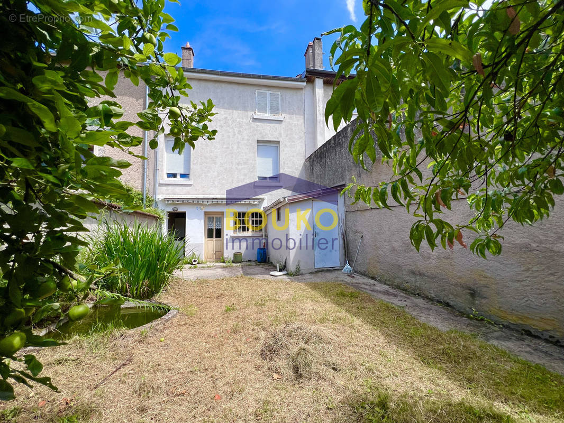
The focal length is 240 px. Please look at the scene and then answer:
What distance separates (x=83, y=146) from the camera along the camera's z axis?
610 millimetres

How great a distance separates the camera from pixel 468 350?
8.69 feet

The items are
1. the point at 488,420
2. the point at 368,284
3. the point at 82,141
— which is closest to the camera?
the point at 82,141

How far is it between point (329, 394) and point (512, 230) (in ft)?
11.1

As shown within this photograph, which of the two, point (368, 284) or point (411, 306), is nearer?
point (411, 306)

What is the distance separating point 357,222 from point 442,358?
15.7 ft

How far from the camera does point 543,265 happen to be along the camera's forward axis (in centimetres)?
305

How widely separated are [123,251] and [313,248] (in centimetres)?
539

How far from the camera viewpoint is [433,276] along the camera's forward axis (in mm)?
4574

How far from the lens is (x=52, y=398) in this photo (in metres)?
1.93

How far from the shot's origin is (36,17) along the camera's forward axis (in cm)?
55

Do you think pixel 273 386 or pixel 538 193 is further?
pixel 273 386

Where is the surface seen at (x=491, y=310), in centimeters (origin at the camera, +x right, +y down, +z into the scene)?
(315, 148, 357)

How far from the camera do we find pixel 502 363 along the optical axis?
94.7 inches

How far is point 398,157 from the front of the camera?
1688 millimetres

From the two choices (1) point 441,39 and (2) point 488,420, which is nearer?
(1) point 441,39

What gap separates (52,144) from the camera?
22.0 inches

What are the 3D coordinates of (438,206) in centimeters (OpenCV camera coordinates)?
(69, -2, 105)

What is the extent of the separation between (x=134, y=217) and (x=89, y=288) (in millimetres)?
6889

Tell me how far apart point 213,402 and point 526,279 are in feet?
13.5

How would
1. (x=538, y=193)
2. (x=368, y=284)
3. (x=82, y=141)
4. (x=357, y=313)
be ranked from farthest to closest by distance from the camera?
(x=368, y=284)
(x=357, y=313)
(x=538, y=193)
(x=82, y=141)

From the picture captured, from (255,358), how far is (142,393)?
108cm

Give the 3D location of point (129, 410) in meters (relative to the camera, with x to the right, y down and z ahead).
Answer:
(-1.19, 1.55, 1.86)
